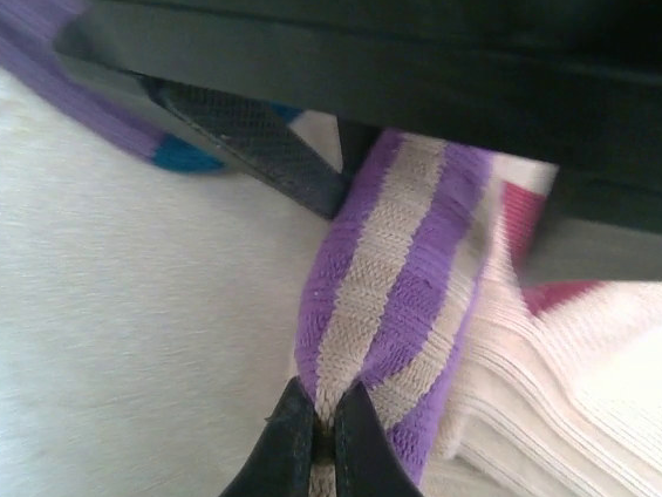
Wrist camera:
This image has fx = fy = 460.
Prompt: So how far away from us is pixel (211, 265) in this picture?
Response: 11.8 cm.

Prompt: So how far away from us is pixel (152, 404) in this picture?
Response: 10.6 cm.

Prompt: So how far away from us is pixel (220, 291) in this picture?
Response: 11.8 cm.

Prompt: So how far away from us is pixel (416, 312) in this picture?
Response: 8.7 cm.

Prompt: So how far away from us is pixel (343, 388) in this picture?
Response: 7.8 cm.

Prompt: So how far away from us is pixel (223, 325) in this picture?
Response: 11.6 cm.

